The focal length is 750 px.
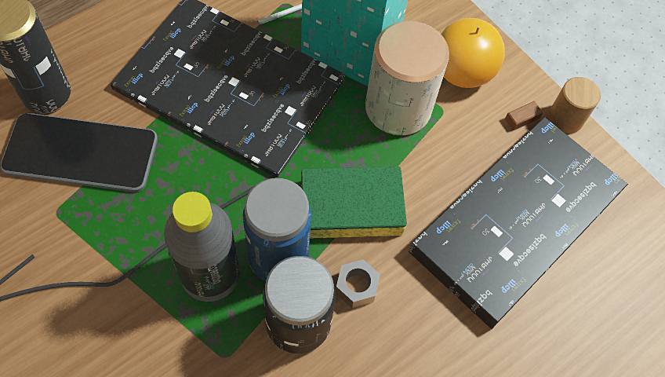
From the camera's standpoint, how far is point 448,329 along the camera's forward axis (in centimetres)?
72.2

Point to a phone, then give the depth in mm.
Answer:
(79, 152), 777 mm

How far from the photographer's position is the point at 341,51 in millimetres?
812

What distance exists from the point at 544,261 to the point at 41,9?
0.89 m

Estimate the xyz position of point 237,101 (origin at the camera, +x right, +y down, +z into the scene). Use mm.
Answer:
(-104, -94, 811)

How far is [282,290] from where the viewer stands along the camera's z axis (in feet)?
2.04

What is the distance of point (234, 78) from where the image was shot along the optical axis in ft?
2.70

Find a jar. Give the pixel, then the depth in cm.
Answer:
(299, 304), 61.7 cm

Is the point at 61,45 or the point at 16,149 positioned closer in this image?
the point at 16,149

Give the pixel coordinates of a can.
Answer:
(405, 77)

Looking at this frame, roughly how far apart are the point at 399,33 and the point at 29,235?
419 millimetres

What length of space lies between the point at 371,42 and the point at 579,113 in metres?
0.23

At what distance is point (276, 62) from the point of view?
836 mm

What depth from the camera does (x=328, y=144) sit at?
0.81 meters

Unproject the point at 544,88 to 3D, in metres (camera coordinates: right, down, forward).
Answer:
(0.243, -0.114, 0.853)

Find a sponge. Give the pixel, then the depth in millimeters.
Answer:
(355,201), 746 millimeters

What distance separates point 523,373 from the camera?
707 mm

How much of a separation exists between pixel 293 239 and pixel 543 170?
29.3 centimetres

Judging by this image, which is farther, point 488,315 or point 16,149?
point 16,149

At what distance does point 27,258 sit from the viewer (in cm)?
72.8

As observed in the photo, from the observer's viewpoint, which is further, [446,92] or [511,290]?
[446,92]
